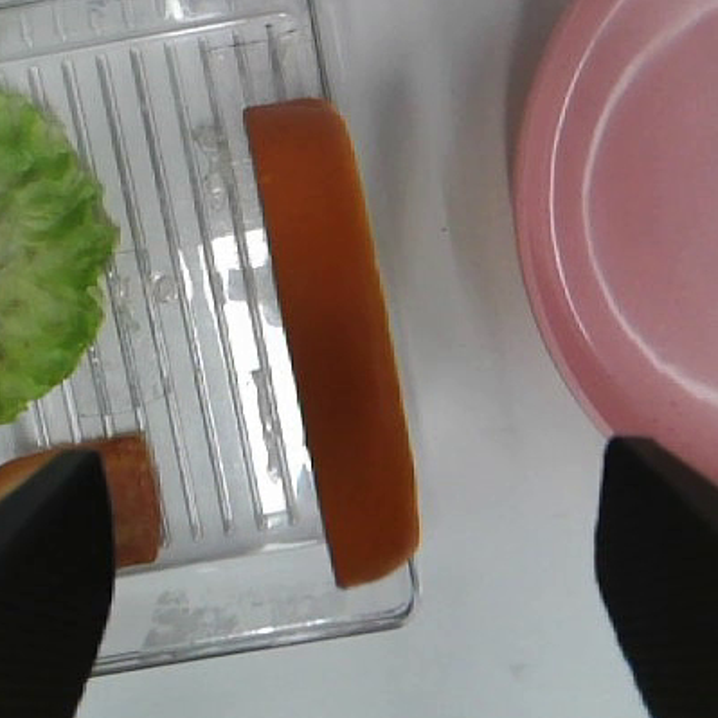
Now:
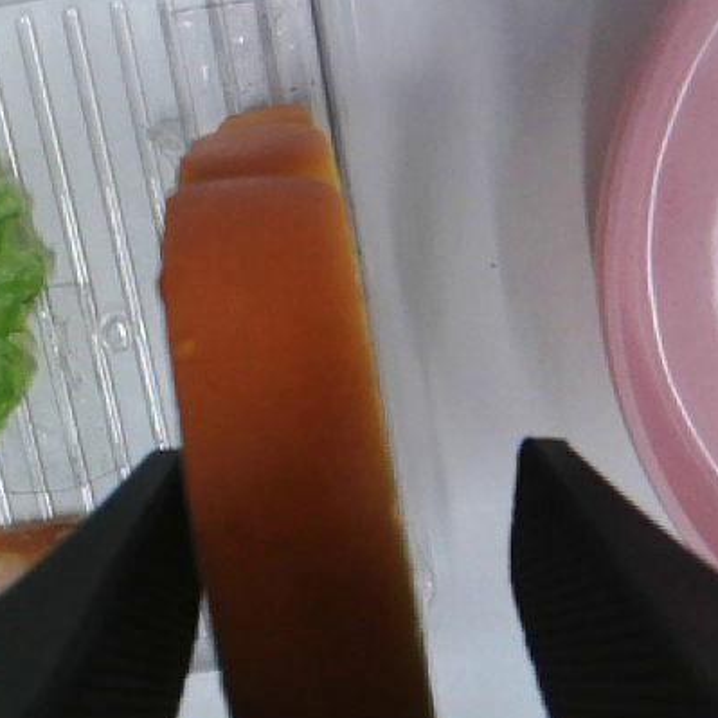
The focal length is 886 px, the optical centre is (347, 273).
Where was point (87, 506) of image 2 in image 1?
[141, 424]
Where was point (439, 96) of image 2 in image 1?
[403, 106]
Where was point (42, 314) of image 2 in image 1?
[109, 274]
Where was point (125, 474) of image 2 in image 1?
[170, 398]
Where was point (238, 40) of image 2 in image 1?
[256, 69]
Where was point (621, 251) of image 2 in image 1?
[534, 208]
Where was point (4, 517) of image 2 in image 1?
[75, 436]
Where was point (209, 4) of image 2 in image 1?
[235, 44]
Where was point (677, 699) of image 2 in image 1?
on the gripper
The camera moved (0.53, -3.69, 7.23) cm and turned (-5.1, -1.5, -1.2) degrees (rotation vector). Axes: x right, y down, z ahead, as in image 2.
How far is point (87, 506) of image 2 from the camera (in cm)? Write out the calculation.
Same point in image 1: (141, 424)
Lens distortion: small
Corrected for the turn = (141, 424) rotated by (5.1, 1.5, 1.2) degrees = (165, 339)
Shift in y = 339 − 506 = -167 px
Pixels from centre = 339 − 273 = 66 px
Depth = (focal length × move down − pixels from centre × move ahead) / shift = (886 × (-3.69) − 66 × 7.23) / (-167) = (-3269.34 − 477.18) / (-167) = -3746.52 / (-167) = 22.4 cm
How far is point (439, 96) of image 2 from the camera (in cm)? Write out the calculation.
Same point in image 1: (403, 106)
Lens distortion: small
Corrected for the turn = (403, 106) rotated by (5.1, 1.5, 1.2) degrees = (432, 24)
Shift in y = 24 − 96 = -72 px
Pixels from centre = 24 − 273 = -249 px
Depth = (focal length × move down − pixels from centre × move ahead) / shift = (886 × (-3.69) − (-249) × 7.23) / (-72) = (-3269.34 − (-1800.27)) / (-72) = -1469.07 / (-72) = 20.4 cm
